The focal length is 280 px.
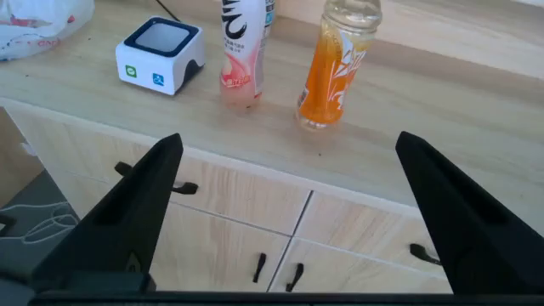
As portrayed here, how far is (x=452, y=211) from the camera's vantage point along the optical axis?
0.085 m

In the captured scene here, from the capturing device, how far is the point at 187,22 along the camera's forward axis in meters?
0.539

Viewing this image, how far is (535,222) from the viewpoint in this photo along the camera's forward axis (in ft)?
1.109

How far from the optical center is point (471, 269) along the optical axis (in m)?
0.077

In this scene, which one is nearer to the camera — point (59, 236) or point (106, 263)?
point (106, 263)

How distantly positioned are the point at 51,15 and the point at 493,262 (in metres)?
0.567

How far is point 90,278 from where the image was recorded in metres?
0.060

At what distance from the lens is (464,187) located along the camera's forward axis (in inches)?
3.49

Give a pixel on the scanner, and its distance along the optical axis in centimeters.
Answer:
[160,55], 34.9 centimeters

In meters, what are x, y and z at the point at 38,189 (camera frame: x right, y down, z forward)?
(-1.097, 0.179, 1.300)

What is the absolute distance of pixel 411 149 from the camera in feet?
0.366

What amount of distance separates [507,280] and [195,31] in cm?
41.4

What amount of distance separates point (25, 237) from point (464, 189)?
1582 mm

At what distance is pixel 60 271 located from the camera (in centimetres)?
6.2

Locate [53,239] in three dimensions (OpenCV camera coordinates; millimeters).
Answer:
(-929, 373, 1174)

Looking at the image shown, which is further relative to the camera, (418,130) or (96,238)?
(418,130)

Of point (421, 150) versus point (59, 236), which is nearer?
point (421, 150)
